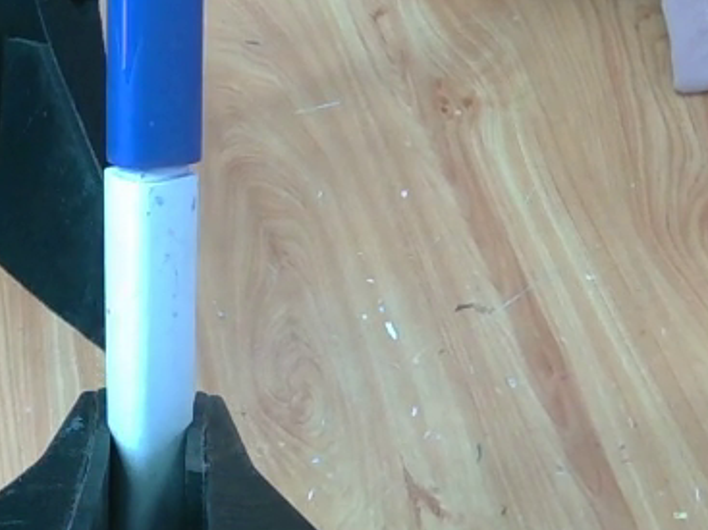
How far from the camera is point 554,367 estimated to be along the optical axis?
351mm

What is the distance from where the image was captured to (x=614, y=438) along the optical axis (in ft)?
1.10

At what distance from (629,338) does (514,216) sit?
2.83 inches

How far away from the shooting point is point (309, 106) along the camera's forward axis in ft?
1.43

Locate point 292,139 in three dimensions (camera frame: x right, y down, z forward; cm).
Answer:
(-3.3, -6.3, 42.7)

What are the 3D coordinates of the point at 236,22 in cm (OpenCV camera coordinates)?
(-6.8, -13.7, 47.3)

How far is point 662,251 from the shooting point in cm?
37.1

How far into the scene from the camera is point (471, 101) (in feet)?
1.39

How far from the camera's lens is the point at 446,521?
12.83 inches

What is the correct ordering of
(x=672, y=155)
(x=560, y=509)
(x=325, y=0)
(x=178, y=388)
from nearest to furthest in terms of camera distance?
(x=178, y=388)
(x=560, y=509)
(x=672, y=155)
(x=325, y=0)

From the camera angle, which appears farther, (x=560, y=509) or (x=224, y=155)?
(x=224, y=155)

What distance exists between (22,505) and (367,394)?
0.27 metres

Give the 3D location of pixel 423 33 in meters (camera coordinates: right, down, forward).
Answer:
(0.033, -0.119, 0.448)

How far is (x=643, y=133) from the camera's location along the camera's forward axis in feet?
1.31

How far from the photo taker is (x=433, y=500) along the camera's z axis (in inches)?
13.01

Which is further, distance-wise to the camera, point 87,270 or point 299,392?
point 299,392

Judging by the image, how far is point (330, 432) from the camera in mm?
348

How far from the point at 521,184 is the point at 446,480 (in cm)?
14.1

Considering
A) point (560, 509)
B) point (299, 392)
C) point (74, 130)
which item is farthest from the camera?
point (299, 392)

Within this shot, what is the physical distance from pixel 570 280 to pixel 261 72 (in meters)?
0.20

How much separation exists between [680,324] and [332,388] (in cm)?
13.8

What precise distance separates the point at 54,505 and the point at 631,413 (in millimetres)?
289

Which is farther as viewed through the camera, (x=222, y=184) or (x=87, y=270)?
(x=222, y=184)
